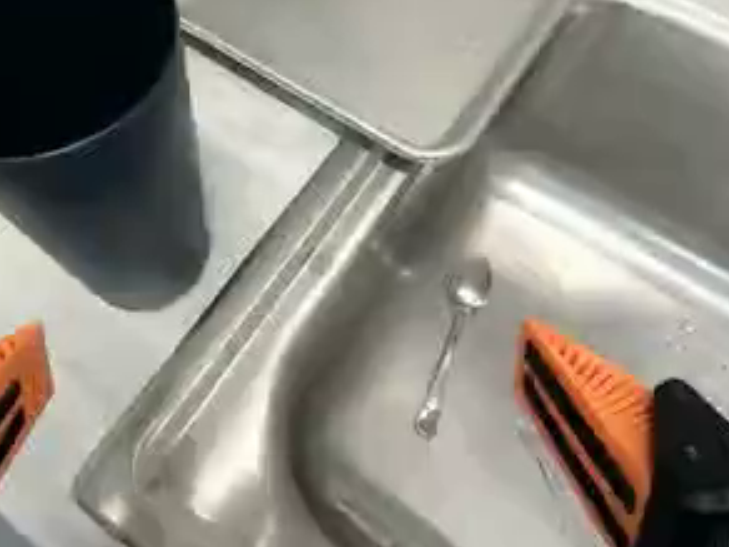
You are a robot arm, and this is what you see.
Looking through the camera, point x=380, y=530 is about 49 centimetres away.
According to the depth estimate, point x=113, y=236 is 20 centimetres from the camera.
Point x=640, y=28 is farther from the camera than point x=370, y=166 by 9 centimetres.
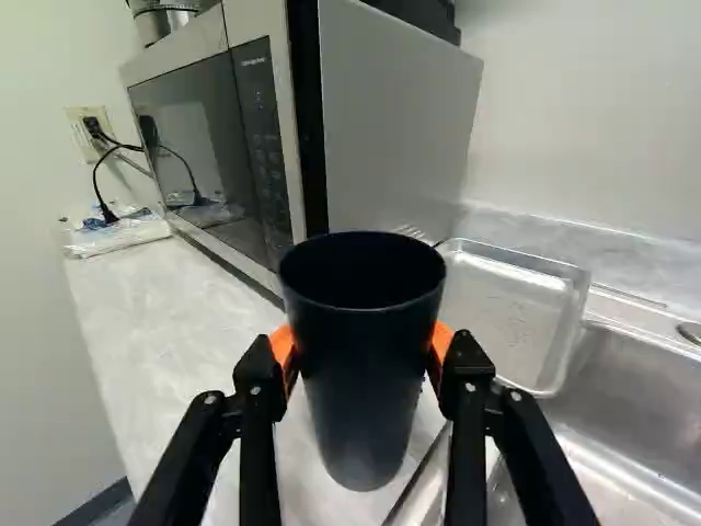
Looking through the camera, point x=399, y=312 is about 10 centimetres away.
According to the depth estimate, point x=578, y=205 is 44 centimetres from the camera.
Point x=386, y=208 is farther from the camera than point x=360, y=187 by 5 centimetres.
